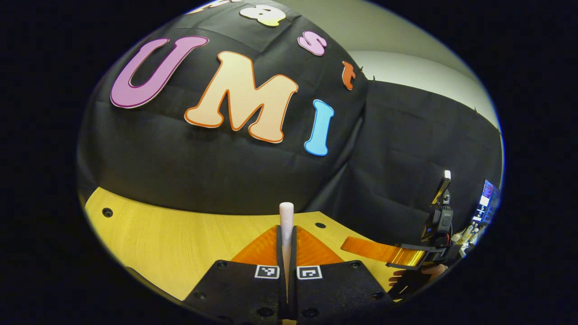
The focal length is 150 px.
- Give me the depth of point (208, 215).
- 42.4 cm.
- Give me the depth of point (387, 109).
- 73.4 cm.
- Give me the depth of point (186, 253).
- 20.6 cm.
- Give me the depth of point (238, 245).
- 33.3 cm.
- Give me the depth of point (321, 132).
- 64.2 cm.
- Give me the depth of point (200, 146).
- 35.9 cm.
